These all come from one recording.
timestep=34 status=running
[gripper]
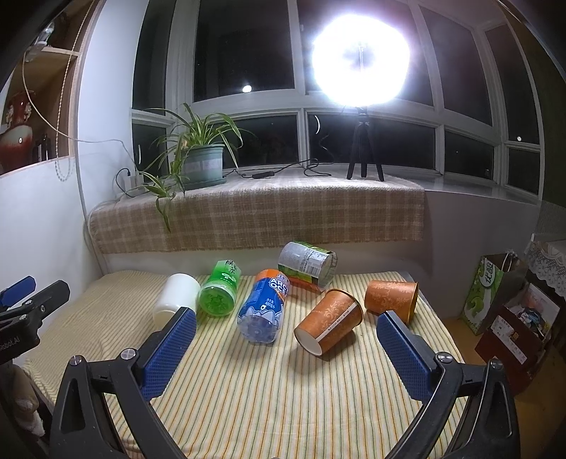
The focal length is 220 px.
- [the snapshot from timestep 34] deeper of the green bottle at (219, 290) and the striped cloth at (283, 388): the green bottle
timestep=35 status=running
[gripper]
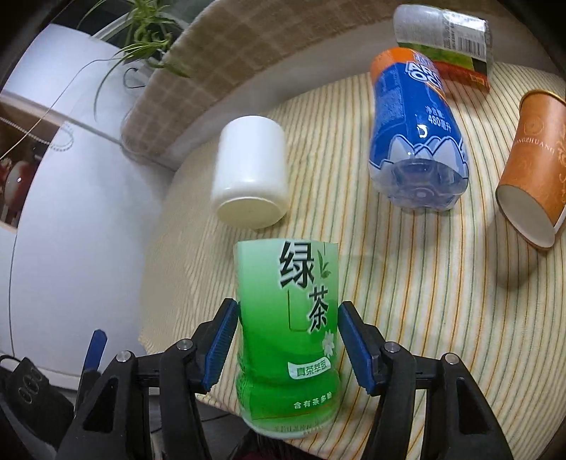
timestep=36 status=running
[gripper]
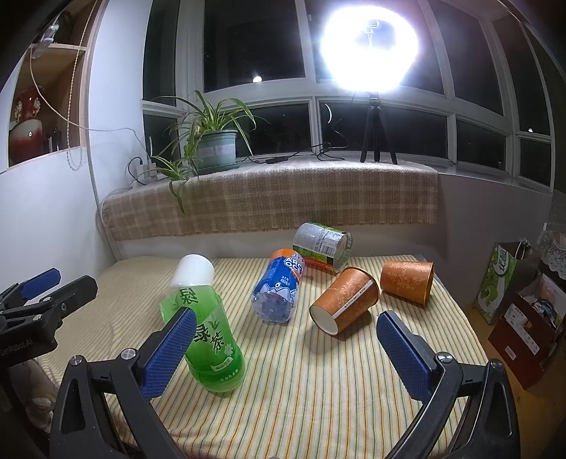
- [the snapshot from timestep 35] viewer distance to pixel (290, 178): 0.220 m
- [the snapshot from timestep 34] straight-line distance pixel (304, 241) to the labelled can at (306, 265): 0.091 m
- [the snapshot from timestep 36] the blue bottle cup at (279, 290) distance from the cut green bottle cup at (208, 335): 0.138 m
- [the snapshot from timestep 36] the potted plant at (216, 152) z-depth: 0.549 m
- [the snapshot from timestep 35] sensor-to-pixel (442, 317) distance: 0.105 m
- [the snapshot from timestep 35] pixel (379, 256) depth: 0.143 m
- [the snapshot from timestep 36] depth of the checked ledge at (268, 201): 0.466 m
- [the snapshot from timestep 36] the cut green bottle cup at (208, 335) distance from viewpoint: 0.170 m
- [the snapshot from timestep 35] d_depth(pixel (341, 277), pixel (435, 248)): 0.036 m
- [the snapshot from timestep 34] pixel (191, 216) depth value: 0.471 m
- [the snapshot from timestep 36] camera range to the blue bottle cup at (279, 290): 0.293 m
